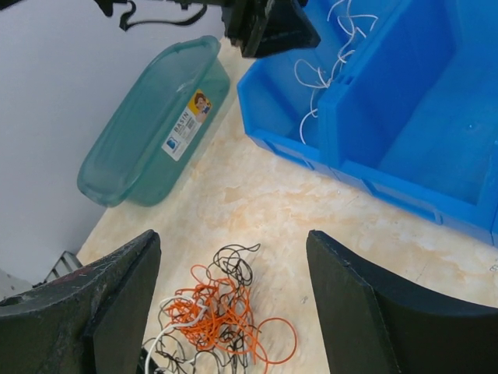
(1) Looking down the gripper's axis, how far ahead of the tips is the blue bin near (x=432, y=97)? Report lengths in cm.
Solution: approx. 24.1 centimeters
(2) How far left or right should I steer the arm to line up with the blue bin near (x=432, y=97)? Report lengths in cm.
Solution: 21.8 centimeters right
